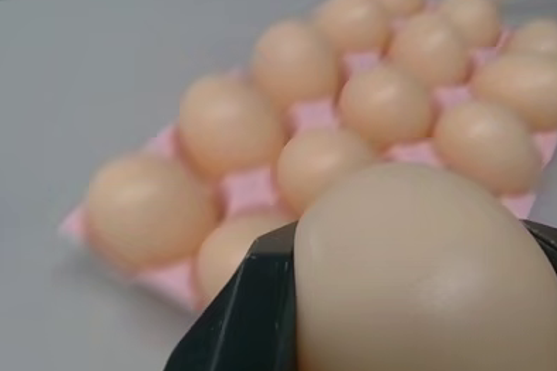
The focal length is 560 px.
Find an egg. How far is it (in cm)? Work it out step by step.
Location: (151, 213)
Edges: (101, 169), (187, 255)
Span in the image = √((187 - 101)² + (255 - 169)²) = 122 px
True span ≈ 3.7 cm
Distance = focal length × true span / span in the image = 560 × 3.7 / 122 = 17.0 cm
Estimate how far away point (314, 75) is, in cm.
22.7
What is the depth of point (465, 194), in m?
0.080
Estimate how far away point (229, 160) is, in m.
0.196
